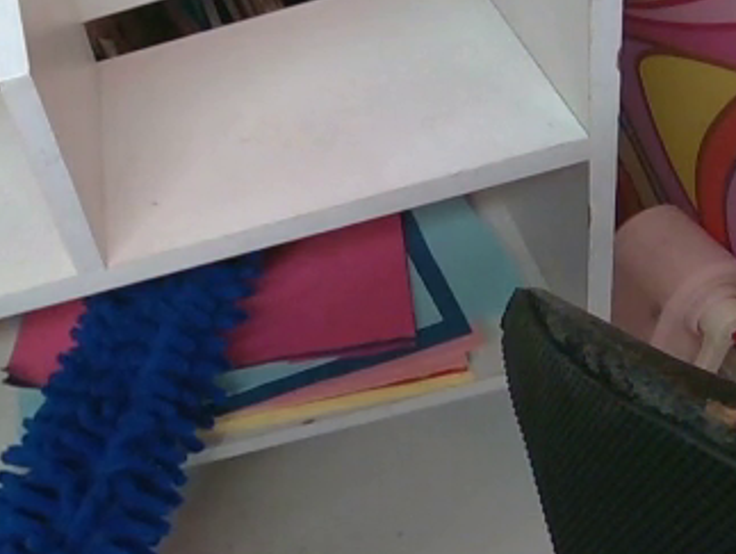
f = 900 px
<question>Compute the depth of pixel (44, 343) in camera coordinates. Answer in inches.</question>
<answer>17.5 inches</answer>
<question>Find the real distance, not the image one, between pixel (600, 340) and the bookshelf at (304, 94). Answer in inches.</question>
<answer>10.8 inches</answer>
<question>The bookshelf at (304, 94) — depth, in inches?</question>
<answer>14.9 inches</answer>
<question>I'd like the distance from the camera to pixel (424, 489). Answer in inches.</question>
<answer>20.9 inches</answer>
<question>i need the depth for the duster at (96, 484)
Answer in inches.</question>
<answer>14.3 inches</answer>
<question>The pink bottle at (675, 277) is it farther from camera than pixel (570, 19)? Yes or no?</question>
<answer>yes</answer>
<question>Out of pixel (185, 217) and pixel (463, 215), which one is the farther away?</question>
<answer>pixel (463, 215)</answer>
<question>Depth reading at pixel (600, 340), in inches?</question>
<answer>4.9 inches</answer>
